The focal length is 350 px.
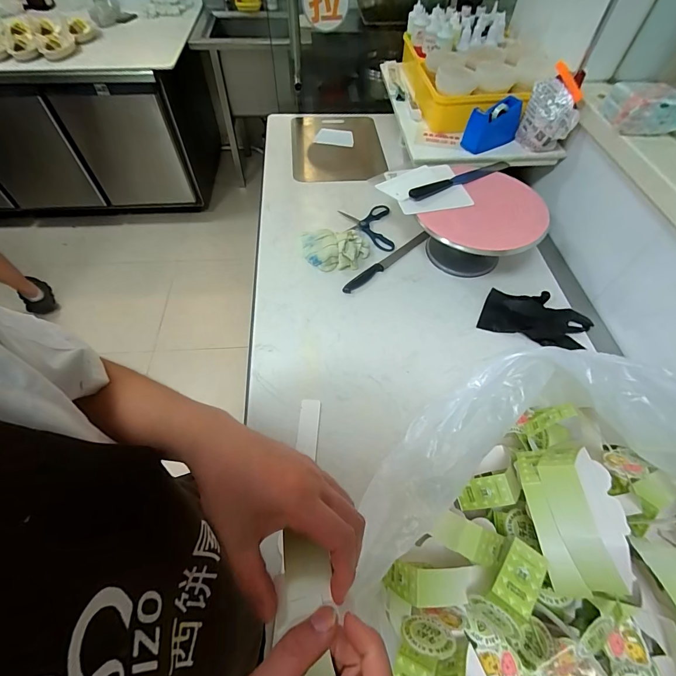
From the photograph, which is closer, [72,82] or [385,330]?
[385,330]

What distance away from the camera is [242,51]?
185.6cm

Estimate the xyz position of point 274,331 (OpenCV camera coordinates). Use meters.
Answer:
(-0.133, -0.013, 0.737)

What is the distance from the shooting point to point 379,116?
4.458ft

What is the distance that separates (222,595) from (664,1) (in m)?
1.269

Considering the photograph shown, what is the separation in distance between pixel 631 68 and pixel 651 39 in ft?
0.178

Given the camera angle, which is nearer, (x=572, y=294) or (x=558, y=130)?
(x=558, y=130)

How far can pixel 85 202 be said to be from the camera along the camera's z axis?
203.3 cm

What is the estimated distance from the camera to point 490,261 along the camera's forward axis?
0.854m

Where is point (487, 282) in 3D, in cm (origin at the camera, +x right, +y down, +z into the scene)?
(35.5, -13.3, 83.9)

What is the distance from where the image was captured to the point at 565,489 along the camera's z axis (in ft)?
1.159

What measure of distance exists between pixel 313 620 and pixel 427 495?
0.190 metres

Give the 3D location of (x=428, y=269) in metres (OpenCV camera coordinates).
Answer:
(0.221, -0.166, 0.862)

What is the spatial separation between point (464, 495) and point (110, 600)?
35.9 cm

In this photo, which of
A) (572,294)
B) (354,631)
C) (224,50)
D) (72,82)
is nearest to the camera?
(354,631)

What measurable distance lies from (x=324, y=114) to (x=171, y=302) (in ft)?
4.368

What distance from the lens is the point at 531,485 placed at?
0.370 metres

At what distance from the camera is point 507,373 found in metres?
0.418

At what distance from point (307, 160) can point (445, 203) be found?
1.821 ft

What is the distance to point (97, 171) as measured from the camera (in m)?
1.986

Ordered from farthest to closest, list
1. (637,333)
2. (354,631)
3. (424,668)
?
(637,333)
(424,668)
(354,631)

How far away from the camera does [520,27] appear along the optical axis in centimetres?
102.8

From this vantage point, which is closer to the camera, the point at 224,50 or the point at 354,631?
the point at 354,631
